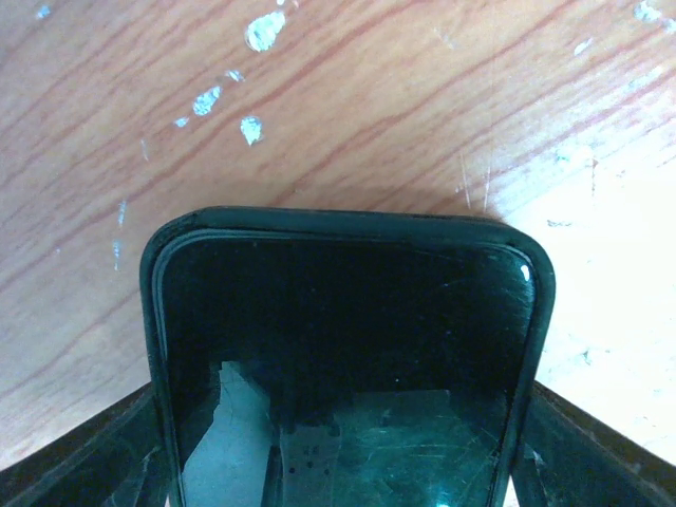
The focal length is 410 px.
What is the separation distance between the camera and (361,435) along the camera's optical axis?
0.08m

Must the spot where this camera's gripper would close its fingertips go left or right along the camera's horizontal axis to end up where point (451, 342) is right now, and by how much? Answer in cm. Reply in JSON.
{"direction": "right", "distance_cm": 2.0}

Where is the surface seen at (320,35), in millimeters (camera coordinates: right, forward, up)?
(-2, 69, 37)

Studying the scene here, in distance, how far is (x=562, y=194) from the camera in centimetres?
7.9

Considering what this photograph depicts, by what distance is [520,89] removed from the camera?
0.237 feet

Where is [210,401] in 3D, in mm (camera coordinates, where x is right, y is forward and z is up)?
(-25, 83, -30)

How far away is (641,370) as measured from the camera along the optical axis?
9.4cm

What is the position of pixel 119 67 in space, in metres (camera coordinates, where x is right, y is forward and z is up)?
(-0.038, 0.072, 0.033)

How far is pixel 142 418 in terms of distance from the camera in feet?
0.24

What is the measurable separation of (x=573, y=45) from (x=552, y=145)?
16 mm

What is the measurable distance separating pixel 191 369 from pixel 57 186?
4.4cm

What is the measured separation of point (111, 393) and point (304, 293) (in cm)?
6.0

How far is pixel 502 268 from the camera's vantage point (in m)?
0.07

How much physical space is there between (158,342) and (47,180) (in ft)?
0.13

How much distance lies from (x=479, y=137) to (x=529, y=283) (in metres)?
0.03

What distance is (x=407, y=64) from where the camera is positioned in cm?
7.1

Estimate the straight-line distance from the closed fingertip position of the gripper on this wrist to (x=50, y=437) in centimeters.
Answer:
7.5

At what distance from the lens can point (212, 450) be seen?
0.09 meters

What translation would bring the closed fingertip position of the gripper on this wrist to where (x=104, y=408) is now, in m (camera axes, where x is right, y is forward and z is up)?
(-0.058, 0.005, -0.003)

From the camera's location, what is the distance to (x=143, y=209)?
8.1cm

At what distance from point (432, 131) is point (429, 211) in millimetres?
15
